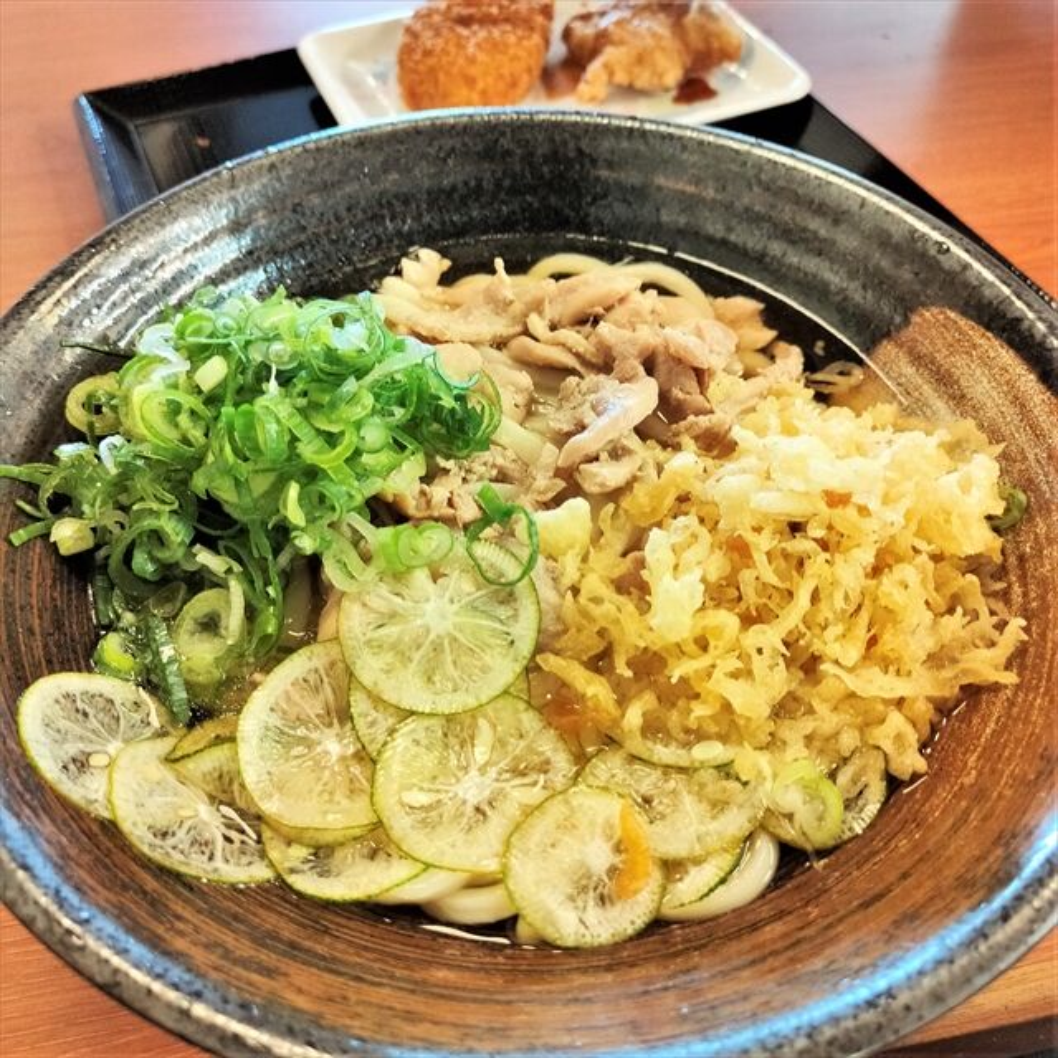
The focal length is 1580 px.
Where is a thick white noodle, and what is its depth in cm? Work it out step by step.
Position in the image: (734, 885)
Edge pixels: (667, 921), (777, 850)
Apparent size = √((777 − 667)² + (921 − 850)²) = 131 px
Physical size ≈ 2.5 cm
Distance = focal length × physical size ÷ apparent size = 1580 × 2.5 ÷ 131 = 30.2 cm
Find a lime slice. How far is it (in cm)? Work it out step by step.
Position in the image: (467, 781)
Edge pixels: (386, 827), (556, 733)
Apparent size = √((556 − 386)² + (827 − 733)²) = 194 px
Physical size ≈ 3.7 cm
Distance = focal length × physical size ÷ apparent size = 1580 × 3.7 ÷ 194 = 30.1 cm
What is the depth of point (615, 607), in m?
0.318
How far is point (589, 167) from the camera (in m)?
0.409
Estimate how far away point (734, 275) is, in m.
0.406
